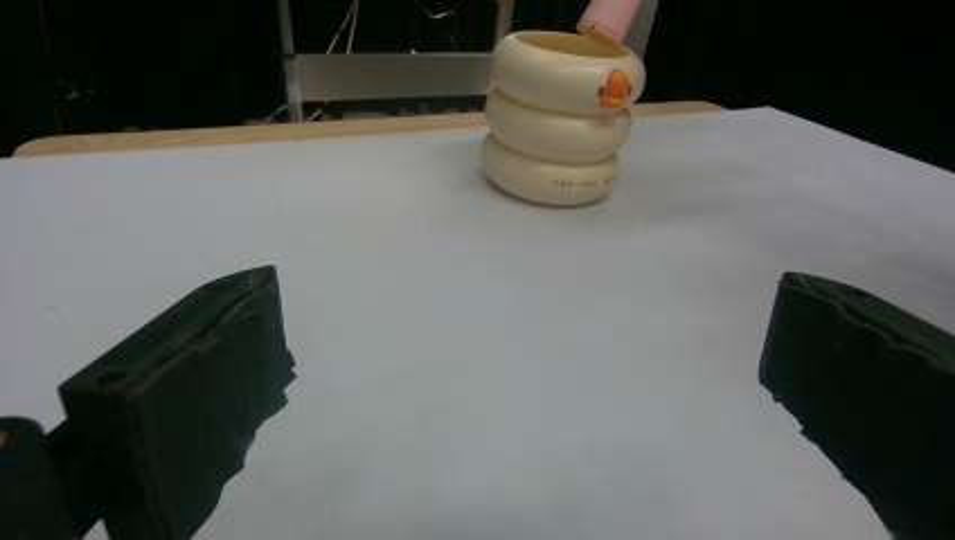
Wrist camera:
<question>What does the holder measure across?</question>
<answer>9.6 centimetres</answer>
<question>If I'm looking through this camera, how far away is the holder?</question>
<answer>30.5 centimetres</answer>
